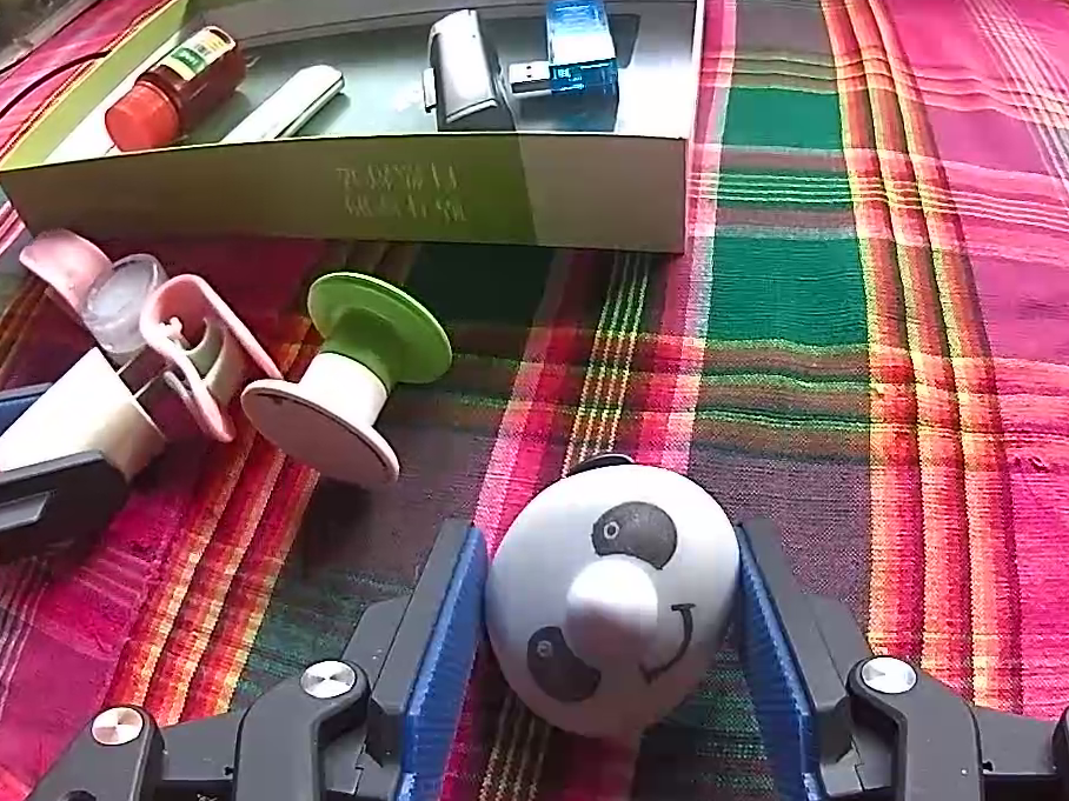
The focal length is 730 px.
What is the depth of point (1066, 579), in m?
0.114
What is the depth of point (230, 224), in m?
0.190
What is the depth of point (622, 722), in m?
0.103
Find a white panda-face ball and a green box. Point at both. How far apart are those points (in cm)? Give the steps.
White panda-face ball: pixel (612, 585), depth ≈ 10.1 cm
Green box: pixel (586, 175), depth ≈ 16.1 cm
Difference in the image plane ≈ 7.4 cm
Depth difference = 16.1 - 10.1 = 6.0 cm
Straight-line distance = √(difference in the image plane² + depth difference²) = √(7.4² + 6.0²) = 9.5 cm
